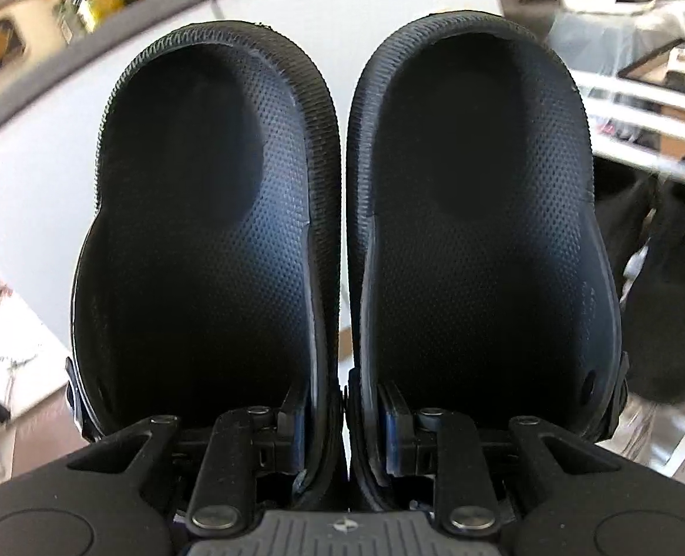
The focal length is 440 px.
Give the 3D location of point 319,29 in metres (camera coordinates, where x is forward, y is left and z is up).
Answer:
(0.563, 0.035, 0.363)

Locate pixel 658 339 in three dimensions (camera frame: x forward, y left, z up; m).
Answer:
(0.286, -0.258, -0.049)

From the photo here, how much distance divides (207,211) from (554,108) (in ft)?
0.389

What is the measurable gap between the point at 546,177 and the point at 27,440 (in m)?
1.583

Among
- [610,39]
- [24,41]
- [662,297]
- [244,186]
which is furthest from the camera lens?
[610,39]

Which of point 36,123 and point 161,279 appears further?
point 36,123

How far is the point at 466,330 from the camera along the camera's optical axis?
140mm

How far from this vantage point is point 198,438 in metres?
0.084

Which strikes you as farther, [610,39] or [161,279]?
[610,39]

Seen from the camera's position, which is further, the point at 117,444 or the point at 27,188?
the point at 27,188

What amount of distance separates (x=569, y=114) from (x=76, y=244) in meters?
0.653

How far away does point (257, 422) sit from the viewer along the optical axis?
3.62 inches

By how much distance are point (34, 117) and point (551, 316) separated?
0.628 m

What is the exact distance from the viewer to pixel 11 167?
0.468m

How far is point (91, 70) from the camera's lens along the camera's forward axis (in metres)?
0.462

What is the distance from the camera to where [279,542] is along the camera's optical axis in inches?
2.04

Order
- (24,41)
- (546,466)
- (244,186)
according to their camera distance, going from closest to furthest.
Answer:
(546,466) → (244,186) → (24,41)

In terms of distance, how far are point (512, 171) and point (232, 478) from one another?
119mm

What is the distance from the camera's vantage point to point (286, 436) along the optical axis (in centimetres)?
9.1

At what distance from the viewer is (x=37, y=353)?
149.5 centimetres

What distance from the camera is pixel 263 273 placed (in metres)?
0.139

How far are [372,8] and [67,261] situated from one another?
60.4 cm

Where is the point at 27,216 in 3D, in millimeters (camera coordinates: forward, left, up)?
(513, 461, 93)
